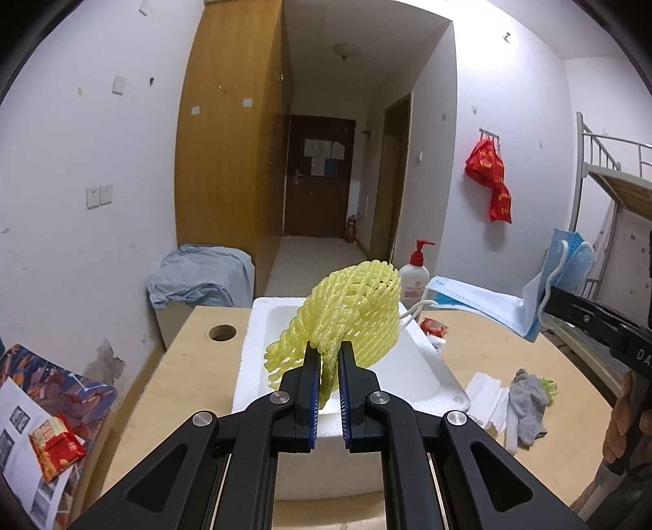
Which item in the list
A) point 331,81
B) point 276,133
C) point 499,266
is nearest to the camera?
point 499,266

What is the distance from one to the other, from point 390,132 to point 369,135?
0.868 metres

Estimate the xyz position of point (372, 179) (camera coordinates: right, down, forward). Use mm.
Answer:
(618, -1444, 3225)

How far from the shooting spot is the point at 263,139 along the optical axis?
1497 mm

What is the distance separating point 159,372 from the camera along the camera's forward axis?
0.342 m

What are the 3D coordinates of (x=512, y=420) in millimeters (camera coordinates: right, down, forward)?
(298, 219, 277)

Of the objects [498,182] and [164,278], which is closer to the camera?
[164,278]

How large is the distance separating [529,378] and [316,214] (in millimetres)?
3996

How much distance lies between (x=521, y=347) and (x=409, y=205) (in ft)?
6.166

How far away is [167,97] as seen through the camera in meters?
0.967

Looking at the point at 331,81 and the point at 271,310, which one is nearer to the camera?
the point at 271,310

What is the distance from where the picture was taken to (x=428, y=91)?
5.010 feet

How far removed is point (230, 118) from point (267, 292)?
151.9 centimetres

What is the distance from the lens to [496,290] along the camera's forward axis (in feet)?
6.048

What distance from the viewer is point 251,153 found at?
1366mm

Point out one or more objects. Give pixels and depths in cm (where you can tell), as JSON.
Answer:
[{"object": "grey sock", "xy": [530, 404]}, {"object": "open white foam box", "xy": [424, 367], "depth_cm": 20.4}, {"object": "mask", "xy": [485, 302], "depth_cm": 17.4}, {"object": "table", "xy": [196, 367], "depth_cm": 37.3}, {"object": "yellow foam fruit net", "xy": [346, 310]}]

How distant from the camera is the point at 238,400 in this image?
0.152 meters

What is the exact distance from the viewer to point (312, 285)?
2.506m
